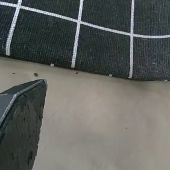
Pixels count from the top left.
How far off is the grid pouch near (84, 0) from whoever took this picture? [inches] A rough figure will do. Depth: 6 inches.
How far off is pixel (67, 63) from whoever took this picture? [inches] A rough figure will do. Depth: 5 inches.
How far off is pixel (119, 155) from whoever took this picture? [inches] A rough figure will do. Depth: 5 inches.
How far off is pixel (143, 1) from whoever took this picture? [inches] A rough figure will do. Depth: 6 inches.
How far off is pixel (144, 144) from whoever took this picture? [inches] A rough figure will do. Depth: 5 inches.
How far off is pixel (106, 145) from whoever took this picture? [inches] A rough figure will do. Depth: 5 inches.
